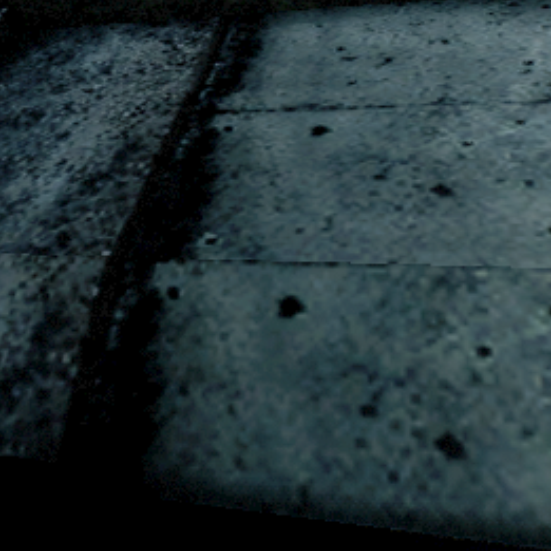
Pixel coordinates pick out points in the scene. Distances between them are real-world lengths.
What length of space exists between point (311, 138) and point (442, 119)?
600mm

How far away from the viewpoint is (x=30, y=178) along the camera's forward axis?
10.4 feet

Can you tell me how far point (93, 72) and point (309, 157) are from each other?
5.48 ft

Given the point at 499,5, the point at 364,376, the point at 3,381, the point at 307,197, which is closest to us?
the point at 364,376

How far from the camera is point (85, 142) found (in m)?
3.35

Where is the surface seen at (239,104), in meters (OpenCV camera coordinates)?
(-0.19, -0.90, 3.41)

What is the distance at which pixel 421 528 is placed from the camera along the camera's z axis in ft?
6.97

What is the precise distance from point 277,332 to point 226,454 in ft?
1.46

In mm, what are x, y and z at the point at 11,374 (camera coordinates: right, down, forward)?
(-1001, 363, 2556)

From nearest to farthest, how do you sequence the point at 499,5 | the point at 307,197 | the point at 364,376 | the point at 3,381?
the point at 364,376 → the point at 3,381 → the point at 307,197 → the point at 499,5

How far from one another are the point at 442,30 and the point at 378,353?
2158mm

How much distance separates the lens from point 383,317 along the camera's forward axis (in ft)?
7.94

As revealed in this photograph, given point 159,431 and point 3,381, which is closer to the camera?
point 159,431

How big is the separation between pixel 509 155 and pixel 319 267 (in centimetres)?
98

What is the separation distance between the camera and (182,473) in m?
2.30

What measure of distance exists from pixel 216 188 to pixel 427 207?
0.90 metres

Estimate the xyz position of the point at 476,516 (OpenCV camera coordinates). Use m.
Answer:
(0.57, 0.67, 2.12)

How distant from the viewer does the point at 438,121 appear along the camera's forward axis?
308cm

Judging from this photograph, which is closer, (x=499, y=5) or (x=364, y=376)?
(x=364, y=376)

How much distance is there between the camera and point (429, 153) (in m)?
2.92

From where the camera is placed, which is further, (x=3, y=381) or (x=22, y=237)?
(x=22, y=237)

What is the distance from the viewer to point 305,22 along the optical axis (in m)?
3.98

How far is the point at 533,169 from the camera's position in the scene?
2763 mm
